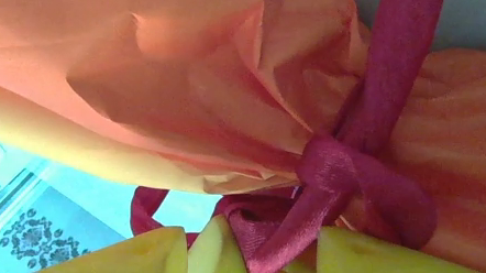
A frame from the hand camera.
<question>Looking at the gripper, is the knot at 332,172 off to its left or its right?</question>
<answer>right</answer>
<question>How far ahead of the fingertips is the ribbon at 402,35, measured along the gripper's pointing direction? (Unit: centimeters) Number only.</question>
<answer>1.3</answer>
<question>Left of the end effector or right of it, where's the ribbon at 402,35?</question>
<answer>right</answer>
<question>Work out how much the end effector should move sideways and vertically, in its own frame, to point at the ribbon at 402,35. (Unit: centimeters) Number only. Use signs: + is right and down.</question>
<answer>[3.0, -4.4]</answer>
